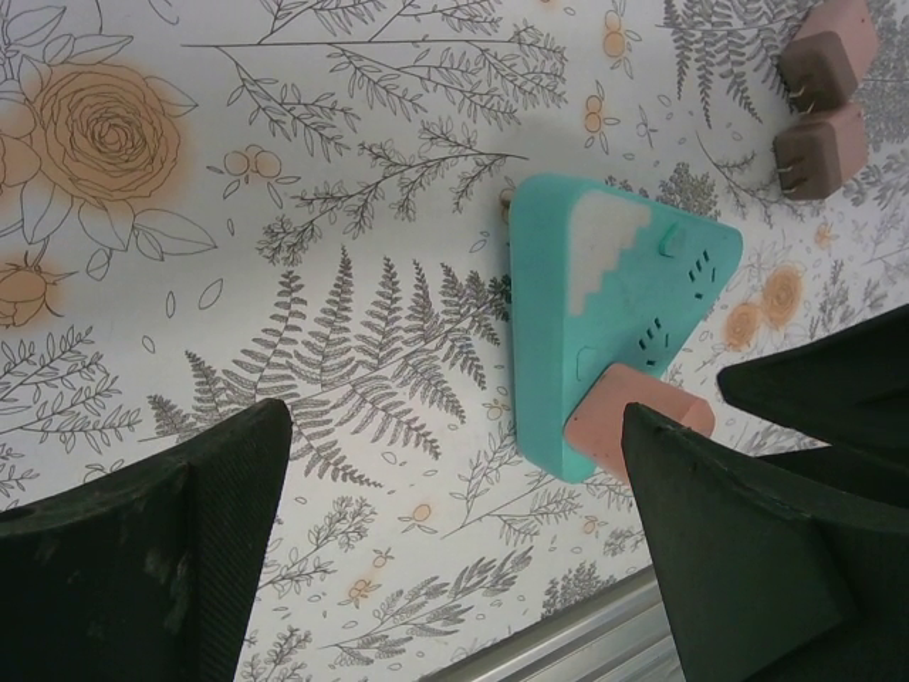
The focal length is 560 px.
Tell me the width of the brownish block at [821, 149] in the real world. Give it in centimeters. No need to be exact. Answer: I'd estimate 5 centimeters.
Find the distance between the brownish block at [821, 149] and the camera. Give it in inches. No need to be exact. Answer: 12 inches, roughly.
